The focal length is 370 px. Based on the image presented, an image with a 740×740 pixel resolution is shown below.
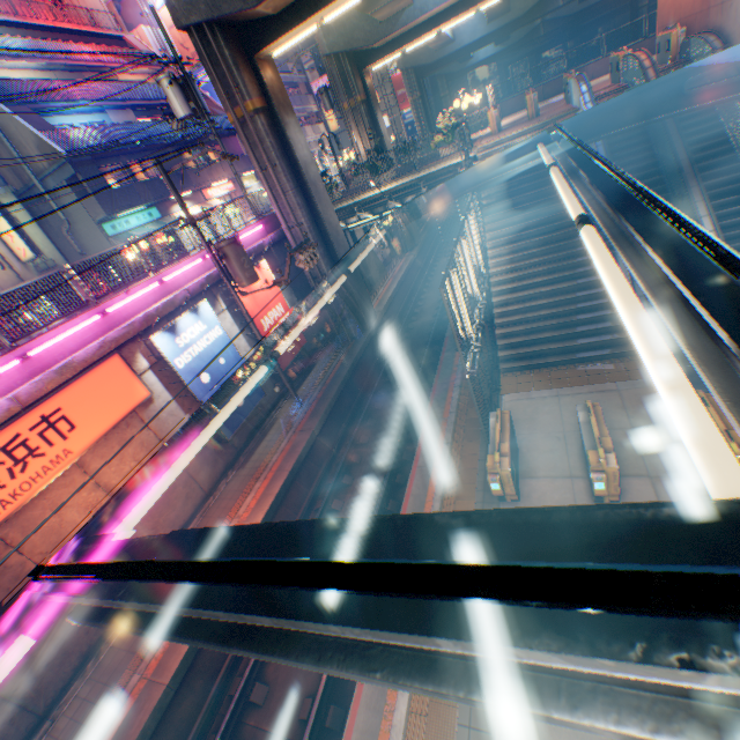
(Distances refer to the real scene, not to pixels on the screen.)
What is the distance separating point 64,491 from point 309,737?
7954mm

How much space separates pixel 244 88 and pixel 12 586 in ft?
56.5

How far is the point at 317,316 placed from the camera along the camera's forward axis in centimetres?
2081

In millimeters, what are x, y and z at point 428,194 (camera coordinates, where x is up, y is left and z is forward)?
(3233, -1078, 6828)

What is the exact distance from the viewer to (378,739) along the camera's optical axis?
20.0ft

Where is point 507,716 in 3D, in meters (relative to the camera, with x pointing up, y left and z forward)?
(-5.36, -2.12, 5.73)

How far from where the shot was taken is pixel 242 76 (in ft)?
46.8

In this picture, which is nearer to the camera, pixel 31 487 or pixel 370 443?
pixel 31 487

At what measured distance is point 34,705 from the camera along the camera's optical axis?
823 cm

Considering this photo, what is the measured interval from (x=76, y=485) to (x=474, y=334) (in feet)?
37.4

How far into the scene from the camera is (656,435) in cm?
870

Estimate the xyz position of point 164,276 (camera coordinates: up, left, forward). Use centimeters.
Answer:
(327, 721, 1300)

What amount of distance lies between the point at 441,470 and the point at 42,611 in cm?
1013

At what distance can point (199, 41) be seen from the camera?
1370cm

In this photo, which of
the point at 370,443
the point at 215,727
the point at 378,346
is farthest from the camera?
the point at 378,346

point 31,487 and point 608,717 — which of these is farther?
point 31,487

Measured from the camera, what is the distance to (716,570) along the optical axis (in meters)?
0.61

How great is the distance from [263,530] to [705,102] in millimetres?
7717

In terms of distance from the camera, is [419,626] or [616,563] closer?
[616,563]

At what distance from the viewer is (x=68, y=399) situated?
952 centimetres

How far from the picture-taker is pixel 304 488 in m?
13.1

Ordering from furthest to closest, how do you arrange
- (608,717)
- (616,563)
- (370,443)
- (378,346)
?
(378,346) > (370,443) > (608,717) > (616,563)

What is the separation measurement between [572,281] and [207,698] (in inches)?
611
